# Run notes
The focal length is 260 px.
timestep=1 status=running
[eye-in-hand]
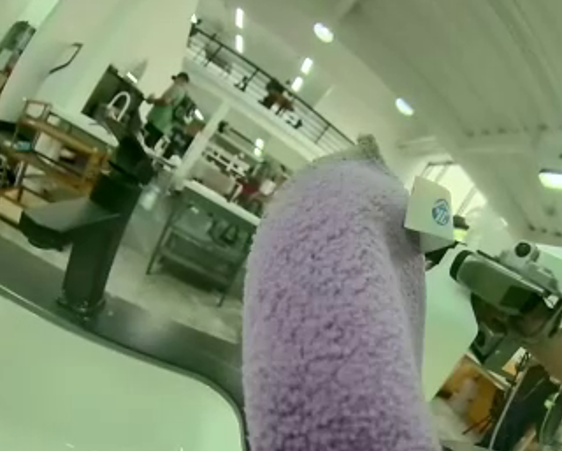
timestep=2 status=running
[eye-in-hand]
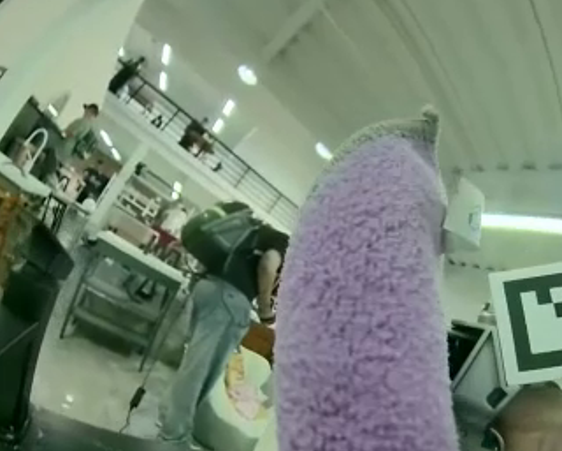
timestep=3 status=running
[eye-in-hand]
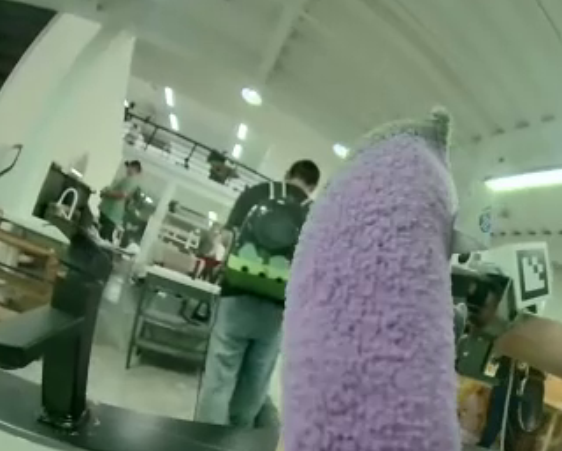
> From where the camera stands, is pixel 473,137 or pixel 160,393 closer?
pixel 160,393
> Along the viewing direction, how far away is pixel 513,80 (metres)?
~1.54 m
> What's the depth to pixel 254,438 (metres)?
~0.33 m
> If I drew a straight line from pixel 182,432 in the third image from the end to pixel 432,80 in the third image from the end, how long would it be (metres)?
~3.42 m
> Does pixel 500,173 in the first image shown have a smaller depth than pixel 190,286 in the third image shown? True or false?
false
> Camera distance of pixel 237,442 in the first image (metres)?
~0.23 m
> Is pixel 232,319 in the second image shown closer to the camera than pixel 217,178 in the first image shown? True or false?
true
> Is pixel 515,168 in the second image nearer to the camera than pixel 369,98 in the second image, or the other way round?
pixel 515,168 in the second image
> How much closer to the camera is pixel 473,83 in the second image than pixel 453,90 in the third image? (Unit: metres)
0.34 m
